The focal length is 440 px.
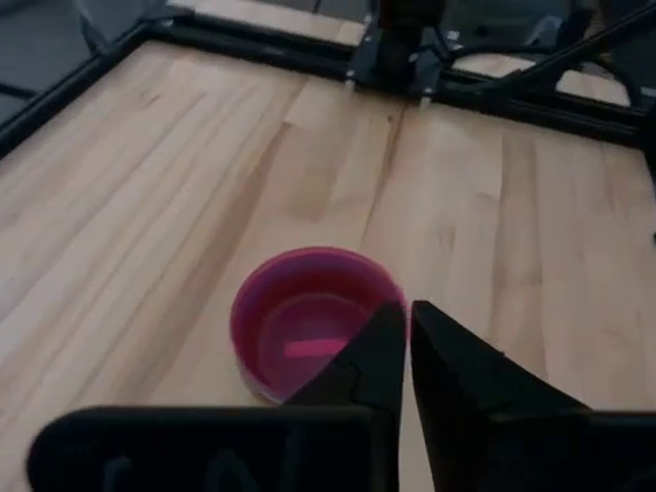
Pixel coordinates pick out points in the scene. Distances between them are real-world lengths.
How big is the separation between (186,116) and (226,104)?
5.2 cm

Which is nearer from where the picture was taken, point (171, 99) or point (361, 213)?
point (361, 213)

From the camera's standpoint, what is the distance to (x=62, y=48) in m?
2.149

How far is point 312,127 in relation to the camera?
55.7 centimetres

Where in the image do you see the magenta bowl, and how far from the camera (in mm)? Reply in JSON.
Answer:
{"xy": [309, 321], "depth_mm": 337}

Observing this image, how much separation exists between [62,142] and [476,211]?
460 millimetres

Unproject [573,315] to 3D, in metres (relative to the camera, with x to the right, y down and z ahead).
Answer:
(0.235, 0.066, 0.400)

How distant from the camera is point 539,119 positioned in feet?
1.950

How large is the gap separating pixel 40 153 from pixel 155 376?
301 millimetres

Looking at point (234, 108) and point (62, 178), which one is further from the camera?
point (234, 108)

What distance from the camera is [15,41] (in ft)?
7.078

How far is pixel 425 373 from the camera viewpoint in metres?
0.090

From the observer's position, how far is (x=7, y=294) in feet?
1.278

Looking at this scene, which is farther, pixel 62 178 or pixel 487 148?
pixel 487 148

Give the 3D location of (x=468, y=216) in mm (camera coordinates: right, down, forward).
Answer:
(155, -32, 476)

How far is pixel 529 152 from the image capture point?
0.557m

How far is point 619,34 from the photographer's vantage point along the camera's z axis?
489 mm

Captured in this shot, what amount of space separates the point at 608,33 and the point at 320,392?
612mm
